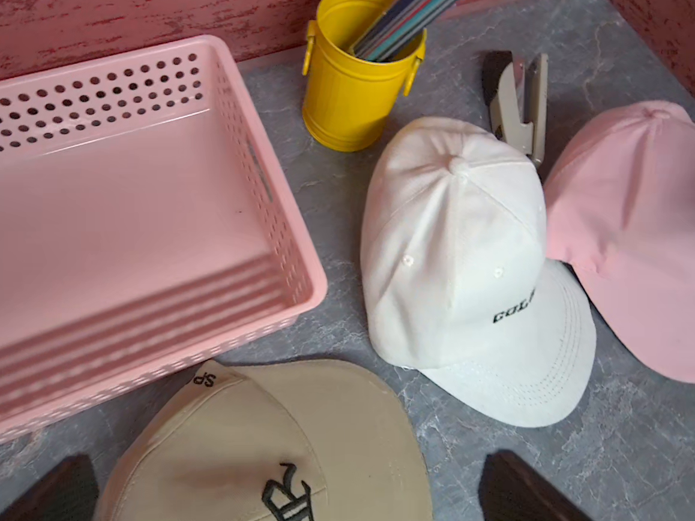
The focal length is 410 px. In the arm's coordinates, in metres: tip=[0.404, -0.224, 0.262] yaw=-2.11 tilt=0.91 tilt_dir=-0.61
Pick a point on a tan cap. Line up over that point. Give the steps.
Tan cap: at (246, 476)
Where the gripper would land: (260, 455)
Error right in the picture ≈ -0.009 m
Error up in the picture ≈ -0.011 m
Picture right, in the arm's axes = (cos(yaw), sin(yaw)) = (cos(-2.11), sin(-2.11)) = (-0.513, -0.858)
Picture up, in the arm's axes = (-sin(yaw), cos(yaw)) = (0.858, -0.513)
Move = error right * picture right + error up * picture up = -0.009 * (-0.513, -0.858) + (-0.011) * (0.858, -0.513) = (-0.005, 0.013) m
New position = tip + move = (0.404, -0.224) + (-0.005, 0.013) = (0.399, -0.211) m
Distance to move = sqrt((-0.005)^2 + 0.013^2) = 0.014 m
Lined up already (within 0.02 m)? 0.014 < 0.02, so yes
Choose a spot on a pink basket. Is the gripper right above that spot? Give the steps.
Pink basket: at (295, 273)
Where the gripper would land: (260, 455)
Error right in the picture ≈ 0.026 m
Error up in the picture ≈ 0.124 m
Picture right, in the arm's axes = (cos(yaw), sin(yaw)) = (cos(-2.11), sin(-2.11)) = (-0.513, -0.858)
Picture up, in the arm's axes = (-sin(yaw), cos(yaw)) = (0.858, -0.513)
Move = error right * picture right + error up * picture up = 0.026 * (-0.513, -0.858) + 0.124 * (0.858, -0.513) = (0.093, -0.086) m
New position = tip + move = (0.404, -0.224) + (0.093, -0.086) = (0.497, -0.310) m
Distance to move = sqrt(0.093^2 + (-0.086)^2) = 0.127 m
Lined up (within 0.02 m)? 0.127 >= 0.02, so no
